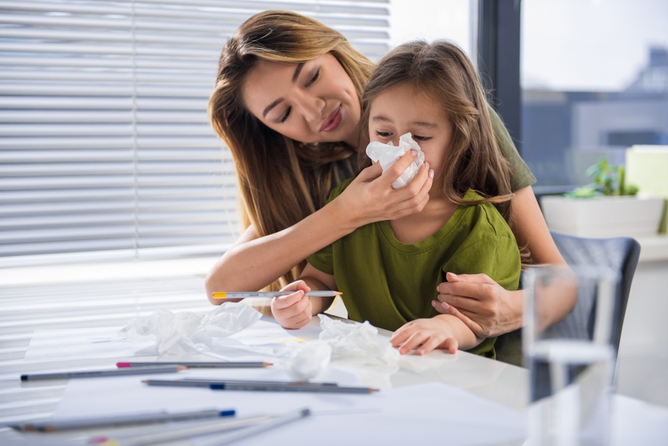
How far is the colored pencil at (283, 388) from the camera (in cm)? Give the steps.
Edges: (210, 384), (376, 389)
True span parallel to the image plane: about 18.2 cm
Span in the image = sqrt((376 - 210)^2 + (389 - 384)^2) = 166 px
Focal length: about 660 px
Depth = focal length * true span / span in the image = 660 * 18.2 / 166 = 72.4 cm
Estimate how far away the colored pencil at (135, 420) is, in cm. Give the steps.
Edges: (12, 428), (234, 413)
True span parallel to the image plane: about 21.1 cm
Span in the image = sqrt((234 - 12)^2 + (428 - 413)^2) = 223 px
Depth = focal length * true span / span in the image = 660 * 21.1 / 223 = 62.4 cm
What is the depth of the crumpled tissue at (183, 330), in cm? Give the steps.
Edges: (123, 331), (260, 316)
True span parallel to the image plane: about 20.4 cm
Span in the image = sqrt((260 - 123)^2 + (331 - 316)^2) = 138 px
Depth = focal length * true span / span in the image = 660 * 20.4 / 138 = 97.6 cm
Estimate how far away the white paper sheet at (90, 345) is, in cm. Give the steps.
Edges: (28, 345), (156, 341)
True span parallel to the image plane: about 18.9 cm
Span in the image = sqrt((156 - 28)^2 + (345 - 341)^2) = 128 px
Depth = focal length * true span / span in the image = 660 * 18.9 / 128 = 97.5 cm
